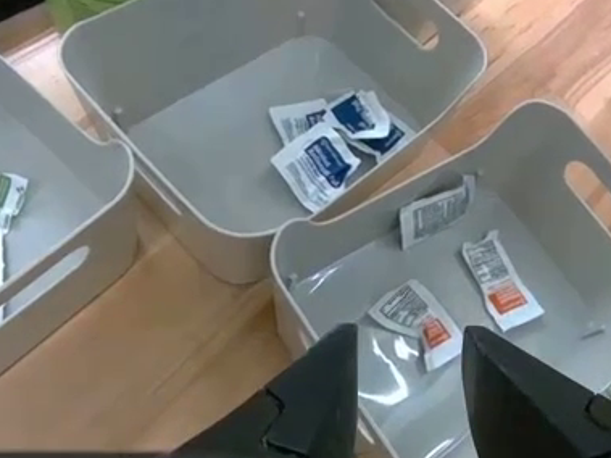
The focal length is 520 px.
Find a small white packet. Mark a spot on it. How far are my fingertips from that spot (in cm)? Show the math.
Where the fingertips would meet: at (409, 354), depth ~ 11.0 cm
Small white packet: at (316, 162), depth ~ 32.1 cm
Ahead = object depth - fingertip depth = 32.1 - 11.0 = 21.1 cm
Right of the fingertips ~ -3.7 cm
Down from the fingertips ~ -8.1 cm
Straight-line distance = sqrt(ahead**2 + right**2 + down**2) = sqrt(21.1**2 + (-3.7)**2 + (-8.1)**2) = 22.9 cm
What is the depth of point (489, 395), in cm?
8.7
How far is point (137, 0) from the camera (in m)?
0.254
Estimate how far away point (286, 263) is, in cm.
24.5
